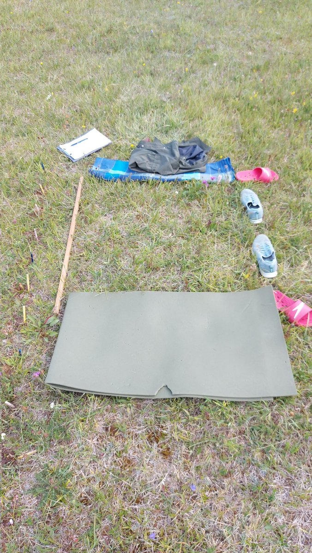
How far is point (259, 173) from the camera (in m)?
2.699
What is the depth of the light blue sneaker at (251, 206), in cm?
247.3
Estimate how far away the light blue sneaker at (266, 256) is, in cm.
219.1
